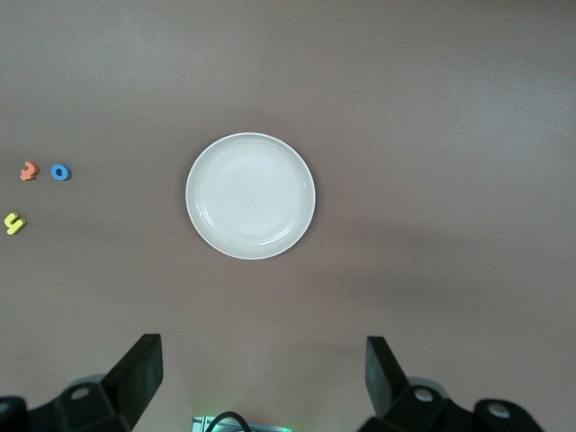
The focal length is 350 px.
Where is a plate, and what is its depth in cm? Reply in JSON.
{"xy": [250, 193], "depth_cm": 55.4}
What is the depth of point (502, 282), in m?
0.599
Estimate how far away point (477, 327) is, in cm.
62.0
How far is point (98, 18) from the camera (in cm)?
49.4
